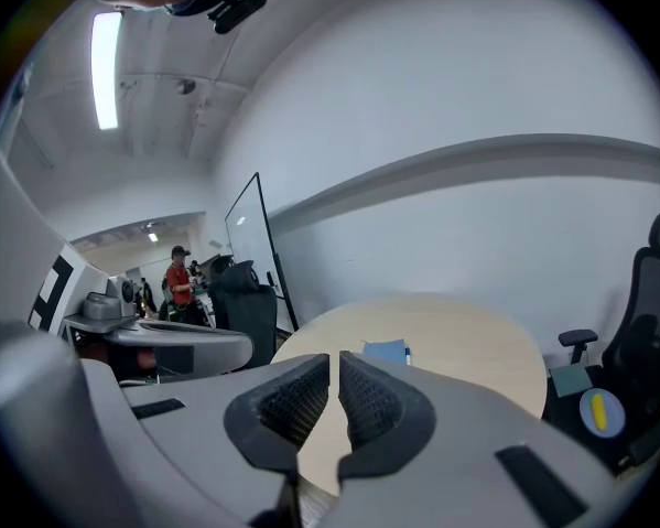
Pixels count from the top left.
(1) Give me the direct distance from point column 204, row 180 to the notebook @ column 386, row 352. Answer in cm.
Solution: Roughly 369.9 centimetres in a straight line.
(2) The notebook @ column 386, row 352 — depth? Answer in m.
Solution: The depth is 0.531 metres.
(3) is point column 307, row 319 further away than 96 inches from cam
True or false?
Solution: false
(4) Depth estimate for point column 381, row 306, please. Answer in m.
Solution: The camera is 0.927 metres from point column 381, row 306.
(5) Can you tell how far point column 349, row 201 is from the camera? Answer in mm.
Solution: 1146 millimetres.
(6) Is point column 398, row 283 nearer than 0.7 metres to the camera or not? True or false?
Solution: false
